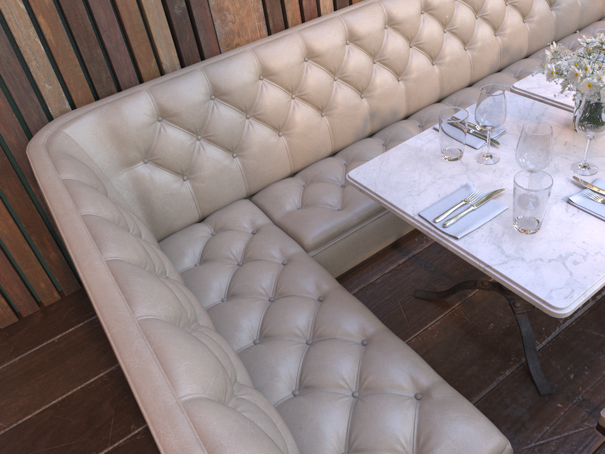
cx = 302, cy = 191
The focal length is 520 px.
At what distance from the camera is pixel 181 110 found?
2096 mm

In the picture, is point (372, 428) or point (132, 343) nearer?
point (132, 343)

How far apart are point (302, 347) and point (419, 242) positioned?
93 cm

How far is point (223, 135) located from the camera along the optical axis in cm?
220

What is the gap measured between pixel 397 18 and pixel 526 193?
1505mm

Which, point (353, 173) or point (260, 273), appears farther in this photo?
point (260, 273)

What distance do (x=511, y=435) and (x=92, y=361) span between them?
1.58m

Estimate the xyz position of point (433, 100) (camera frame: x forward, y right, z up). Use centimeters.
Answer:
(278, 70, 49)

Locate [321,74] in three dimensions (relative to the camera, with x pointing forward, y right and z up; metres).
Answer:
(2.38, 0.08, 0.53)

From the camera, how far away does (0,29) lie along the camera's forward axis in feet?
6.00

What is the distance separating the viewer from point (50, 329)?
2.28 meters

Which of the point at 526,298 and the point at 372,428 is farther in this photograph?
the point at 372,428

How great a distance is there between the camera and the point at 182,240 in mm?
2136

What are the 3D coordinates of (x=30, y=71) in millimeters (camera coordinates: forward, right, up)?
(1954, -1017, 448)

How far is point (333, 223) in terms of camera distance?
2.10 metres

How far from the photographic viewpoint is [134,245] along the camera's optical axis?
1.39 meters

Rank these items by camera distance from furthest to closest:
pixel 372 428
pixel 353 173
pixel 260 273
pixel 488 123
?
pixel 260 273, pixel 353 173, pixel 488 123, pixel 372 428

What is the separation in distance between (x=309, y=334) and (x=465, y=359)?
0.60 metres

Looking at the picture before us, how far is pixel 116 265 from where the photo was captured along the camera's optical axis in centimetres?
125

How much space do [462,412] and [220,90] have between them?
1491 millimetres

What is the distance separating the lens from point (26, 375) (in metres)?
2.10

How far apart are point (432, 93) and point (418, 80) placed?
5.4 inches

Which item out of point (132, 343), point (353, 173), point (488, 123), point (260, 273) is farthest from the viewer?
point (260, 273)
